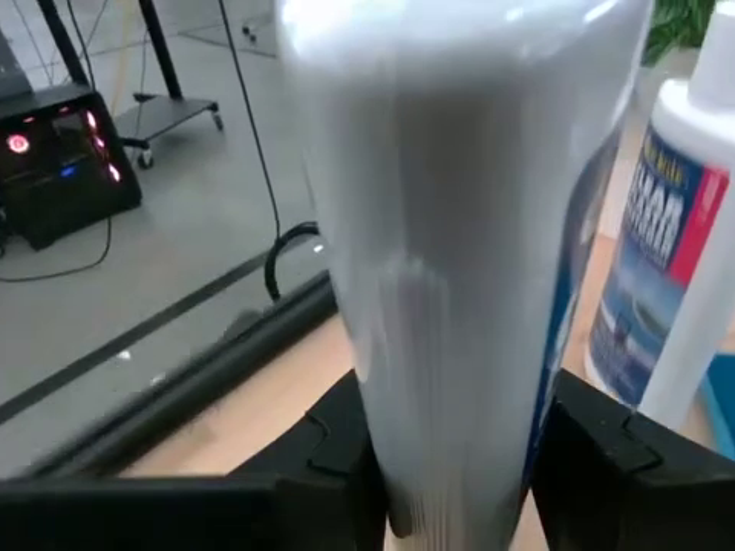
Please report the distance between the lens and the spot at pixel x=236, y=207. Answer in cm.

around 214.9 centimetres

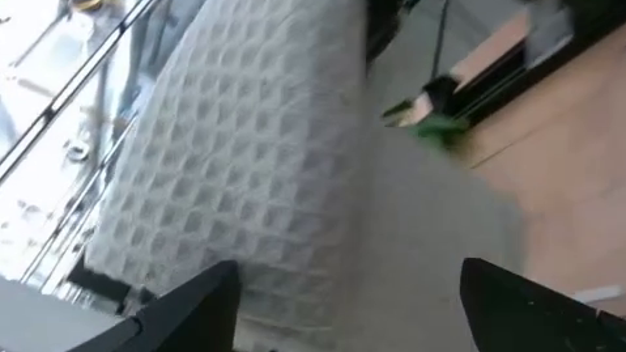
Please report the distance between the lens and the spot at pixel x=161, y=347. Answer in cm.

around 6.3 centimetres

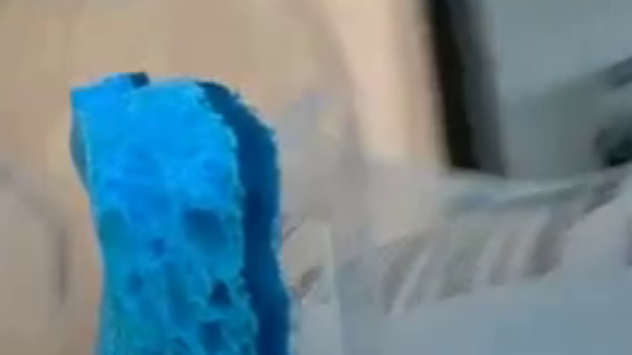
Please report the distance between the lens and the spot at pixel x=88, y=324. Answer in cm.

around 22.2 centimetres

